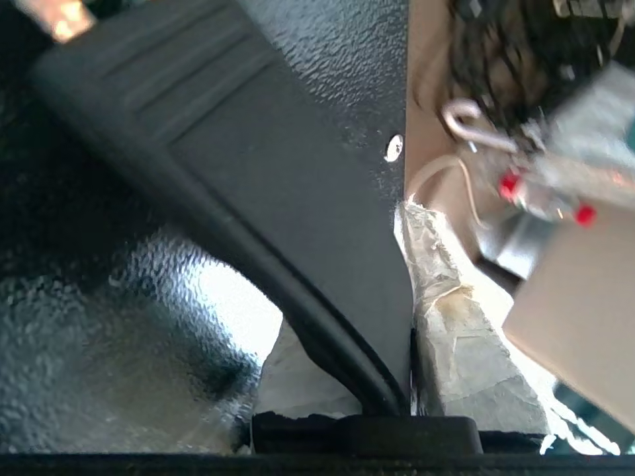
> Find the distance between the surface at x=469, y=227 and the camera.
844 millimeters.
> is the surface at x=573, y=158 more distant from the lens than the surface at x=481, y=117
No.
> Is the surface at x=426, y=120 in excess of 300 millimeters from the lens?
Yes.
